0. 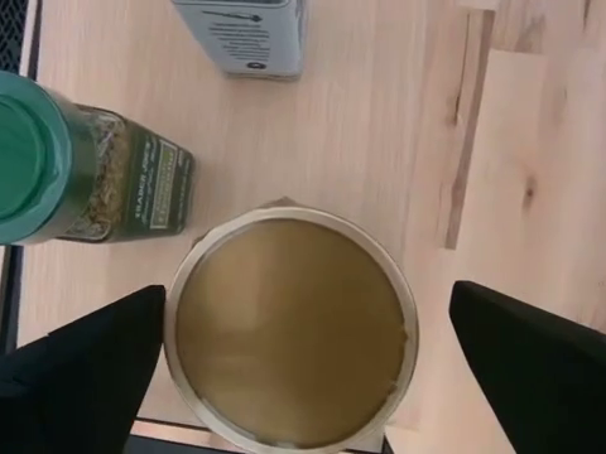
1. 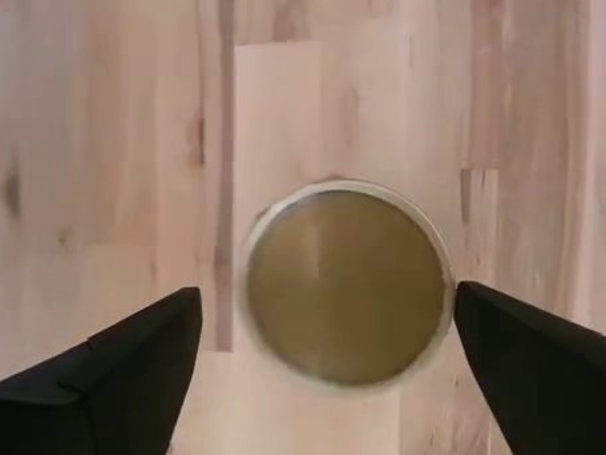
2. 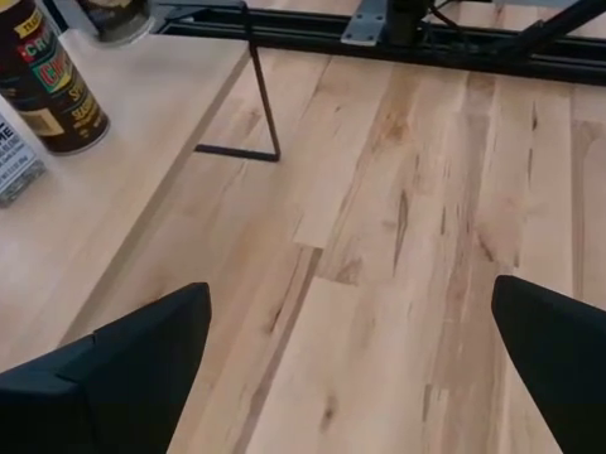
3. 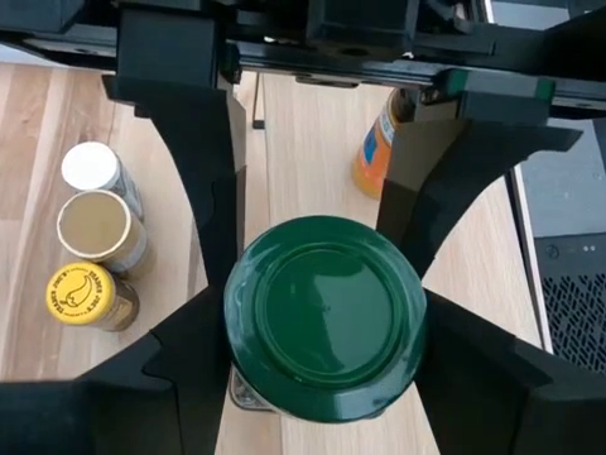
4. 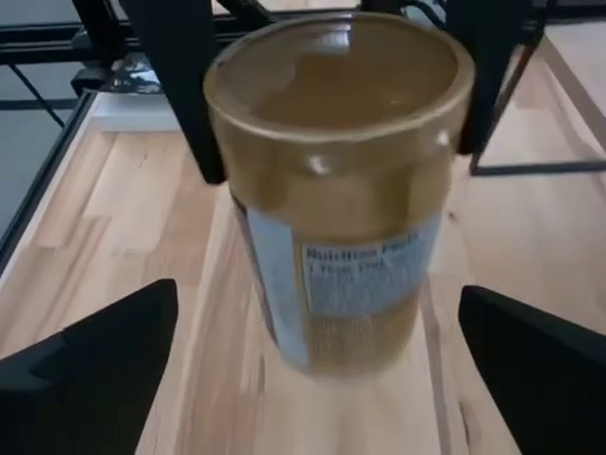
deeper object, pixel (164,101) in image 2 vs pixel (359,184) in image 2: pixel (359,184) in image 2
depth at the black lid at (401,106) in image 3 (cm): 23.5
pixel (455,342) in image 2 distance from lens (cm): 33.4
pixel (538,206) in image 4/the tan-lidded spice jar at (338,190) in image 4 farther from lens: pixel (538,206) in image 4
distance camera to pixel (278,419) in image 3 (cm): 40.1
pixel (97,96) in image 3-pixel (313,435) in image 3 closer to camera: pixel (313,435) in image 3
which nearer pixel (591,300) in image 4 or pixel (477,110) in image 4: pixel (477,110) in image 4
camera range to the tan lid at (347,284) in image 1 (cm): 11.5
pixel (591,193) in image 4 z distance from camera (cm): 37.9
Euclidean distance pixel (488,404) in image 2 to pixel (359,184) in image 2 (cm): 24.3
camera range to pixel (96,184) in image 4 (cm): 41.3
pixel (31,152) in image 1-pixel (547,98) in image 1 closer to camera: pixel (547,98) in image 1
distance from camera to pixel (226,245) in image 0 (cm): 9.9
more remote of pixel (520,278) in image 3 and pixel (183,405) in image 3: pixel (520,278) in image 3
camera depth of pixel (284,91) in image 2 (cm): 55.9
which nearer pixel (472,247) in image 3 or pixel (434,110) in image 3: pixel (434,110) in image 3
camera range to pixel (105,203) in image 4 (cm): 39.6
